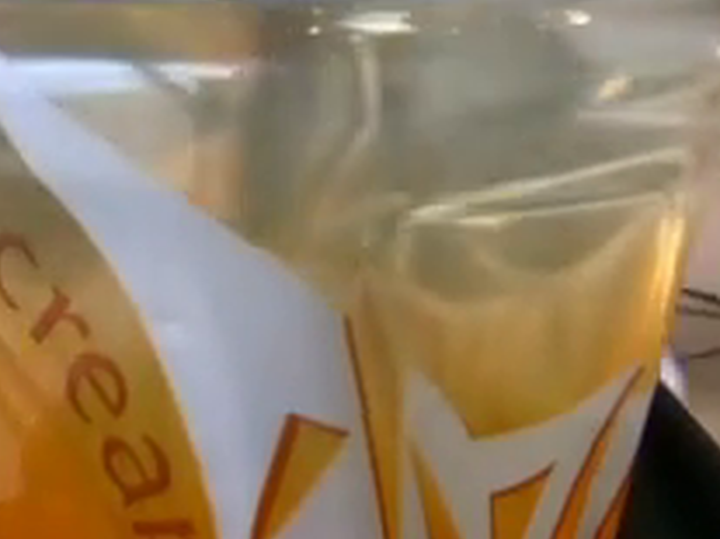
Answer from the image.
(1) Say the depth of the point at 384,297. Roughly is fine.
Solution: 7 cm.
(2) So how far is the point at 353,387 from the point at 130,33? Roughly is fine.
Solution: 3 cm.
(3) In this picture, how far from the camera is the point at 151,325? Roughly is fine.
Solution: 7 cm.
(4) The point at 718,297 and the point at 384,297: distance? Roughly is fine.
Solution: 85 cm.
(5) Of the point at 718,297 and the point at 130,33, which one is farther from the camera?
Solution: The point at 718,297.
